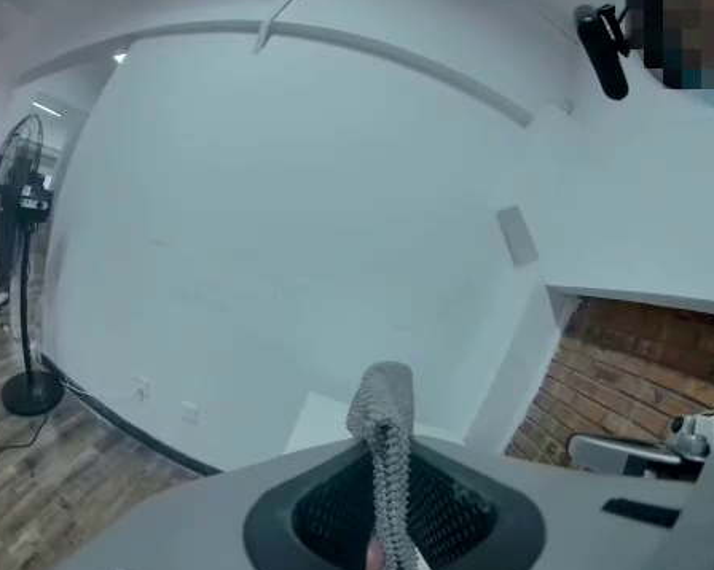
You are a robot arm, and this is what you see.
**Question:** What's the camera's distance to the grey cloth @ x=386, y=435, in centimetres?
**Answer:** I'd say 8.2 centimetres.

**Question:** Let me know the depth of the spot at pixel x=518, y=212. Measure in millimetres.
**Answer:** The camera is 778 millimetres from the spot at pixel x=518, y=212.

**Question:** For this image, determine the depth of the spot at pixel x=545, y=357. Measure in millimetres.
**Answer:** The camera is 720 millimetres from the spot at pixel x=545, y=357.

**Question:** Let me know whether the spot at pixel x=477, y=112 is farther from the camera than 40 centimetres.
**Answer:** Yes.

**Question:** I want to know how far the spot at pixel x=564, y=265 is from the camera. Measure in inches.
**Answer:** It's about 26.0 inches away.

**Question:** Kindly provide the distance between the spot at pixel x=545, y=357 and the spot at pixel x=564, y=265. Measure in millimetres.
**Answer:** 354 millimetres

